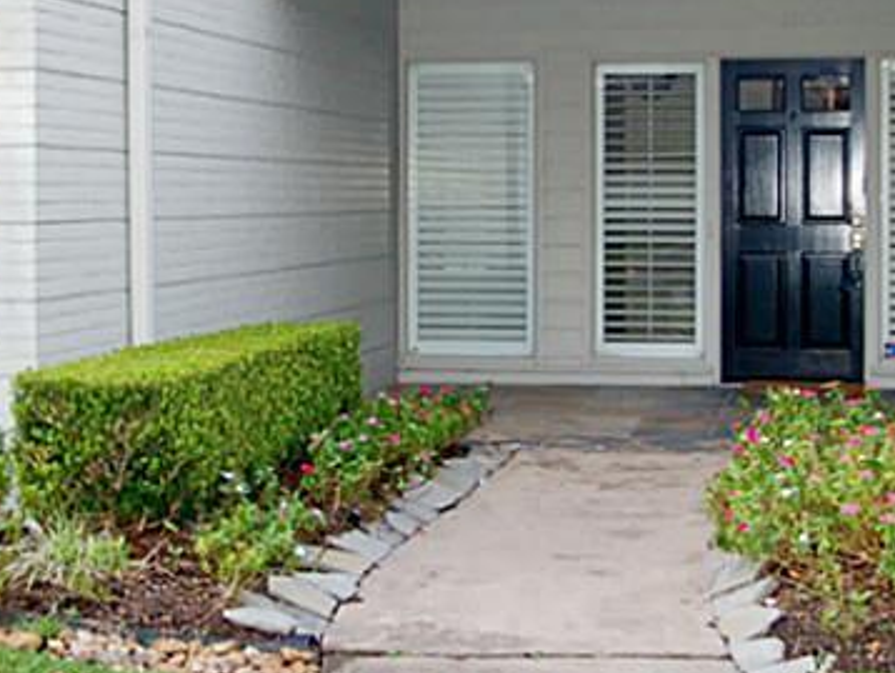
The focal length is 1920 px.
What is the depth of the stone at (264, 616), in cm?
578.0
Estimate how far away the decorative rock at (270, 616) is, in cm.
578.0
